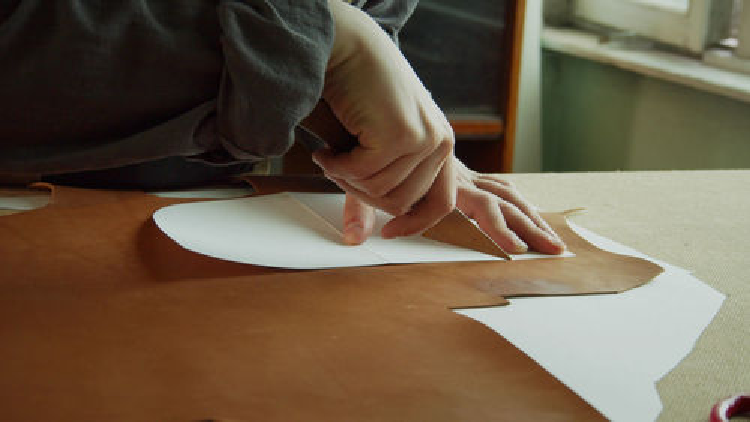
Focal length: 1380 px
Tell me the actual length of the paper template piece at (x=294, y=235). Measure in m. Probably 0.300 m.
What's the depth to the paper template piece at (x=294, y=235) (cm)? I'd estimate 100.4 cm.
